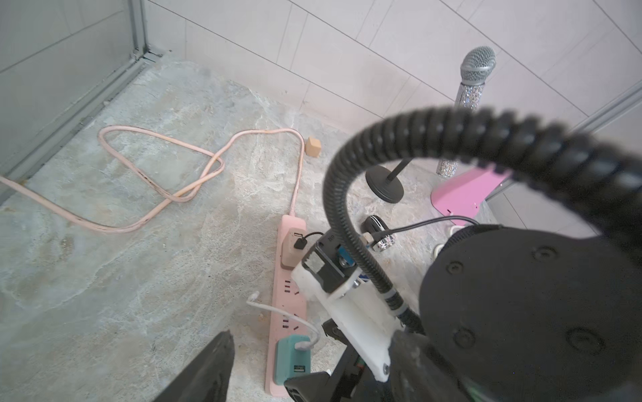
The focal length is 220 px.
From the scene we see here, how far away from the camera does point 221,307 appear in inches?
10.89

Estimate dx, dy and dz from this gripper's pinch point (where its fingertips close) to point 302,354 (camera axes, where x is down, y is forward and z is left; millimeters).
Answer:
(91, 142, 9)

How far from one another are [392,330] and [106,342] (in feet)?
0.882

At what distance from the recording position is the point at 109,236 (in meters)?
0.268

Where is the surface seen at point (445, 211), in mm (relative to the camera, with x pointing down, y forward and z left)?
(3, 667, -399)

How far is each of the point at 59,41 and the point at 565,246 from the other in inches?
21.88

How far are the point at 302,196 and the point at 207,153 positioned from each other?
7.09 inches

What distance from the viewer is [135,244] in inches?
10.79

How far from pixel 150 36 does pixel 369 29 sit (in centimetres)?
49.6

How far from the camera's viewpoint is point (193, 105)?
17.30 inches

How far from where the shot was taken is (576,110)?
688mm

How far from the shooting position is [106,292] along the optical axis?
9.44 inches

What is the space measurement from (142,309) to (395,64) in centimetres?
68.4

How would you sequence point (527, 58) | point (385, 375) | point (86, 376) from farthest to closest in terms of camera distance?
1. point (527, 58)
2. point (86, 376)
3. point (385, 375)

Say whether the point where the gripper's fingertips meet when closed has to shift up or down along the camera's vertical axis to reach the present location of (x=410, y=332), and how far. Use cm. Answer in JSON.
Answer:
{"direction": "down", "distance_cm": 2.5}

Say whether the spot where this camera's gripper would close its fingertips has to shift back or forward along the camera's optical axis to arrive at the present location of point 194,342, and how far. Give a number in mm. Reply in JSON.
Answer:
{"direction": "forward", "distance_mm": 153}

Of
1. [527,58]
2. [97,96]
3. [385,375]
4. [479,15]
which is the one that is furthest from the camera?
[527,58]

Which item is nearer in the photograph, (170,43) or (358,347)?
(358,347)

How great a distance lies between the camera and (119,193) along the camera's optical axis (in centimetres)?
29.8

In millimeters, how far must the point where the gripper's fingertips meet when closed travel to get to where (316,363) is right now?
234

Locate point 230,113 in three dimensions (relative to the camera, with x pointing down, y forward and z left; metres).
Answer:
(-0.190, 0.470, 0.170)

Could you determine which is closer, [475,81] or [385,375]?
[385,375]

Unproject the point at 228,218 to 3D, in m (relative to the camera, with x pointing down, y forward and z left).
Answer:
(0.011, 0.343, 0.127)

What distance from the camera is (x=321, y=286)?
157mm

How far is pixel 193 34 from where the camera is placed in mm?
509

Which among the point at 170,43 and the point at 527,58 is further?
the point at 527,58

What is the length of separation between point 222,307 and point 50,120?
14.20 inches
